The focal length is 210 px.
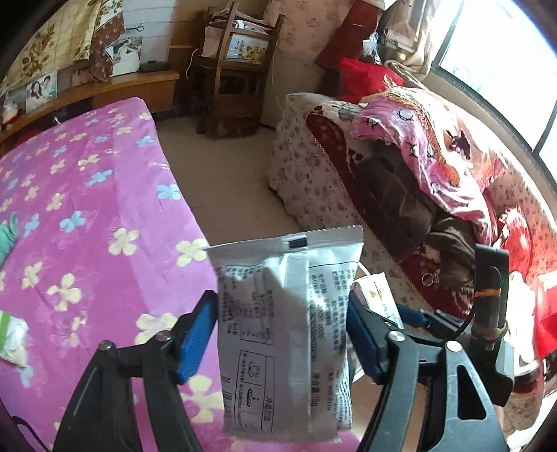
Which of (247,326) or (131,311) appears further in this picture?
(131,311)

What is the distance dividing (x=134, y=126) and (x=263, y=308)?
0.484 metres

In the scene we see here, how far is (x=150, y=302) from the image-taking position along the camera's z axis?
0.169 metres

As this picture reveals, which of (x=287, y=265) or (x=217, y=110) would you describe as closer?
(x=287, y=265)

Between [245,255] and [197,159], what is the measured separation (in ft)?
3.654

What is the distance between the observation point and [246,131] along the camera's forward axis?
1.323 metres

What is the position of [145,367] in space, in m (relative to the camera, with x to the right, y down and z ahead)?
(-0.045, 0.043, 0.052)

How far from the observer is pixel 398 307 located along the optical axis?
0.674 ft

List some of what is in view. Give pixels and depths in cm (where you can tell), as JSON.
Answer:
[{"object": "white printed sachet", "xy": [285, 334], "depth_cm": 8.9}, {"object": "low wooden bench", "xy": [104, 90]}, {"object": "green cloth", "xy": [7, 236]}, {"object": "purple flowered bed", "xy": [87, 209]}]

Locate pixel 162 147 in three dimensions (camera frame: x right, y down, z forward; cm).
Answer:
(-67.6, -53.7, 103.5)

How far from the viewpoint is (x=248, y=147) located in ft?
4.127

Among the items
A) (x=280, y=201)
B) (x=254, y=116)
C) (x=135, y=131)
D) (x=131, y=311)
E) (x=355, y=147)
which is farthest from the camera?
(x=254, y=116)

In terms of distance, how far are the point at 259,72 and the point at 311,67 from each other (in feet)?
1.226

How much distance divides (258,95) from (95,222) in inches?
53.18

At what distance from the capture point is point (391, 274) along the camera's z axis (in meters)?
0.574

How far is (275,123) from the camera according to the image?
1.440 metres

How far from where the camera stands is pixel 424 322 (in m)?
0.175

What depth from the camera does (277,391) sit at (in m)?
0.080
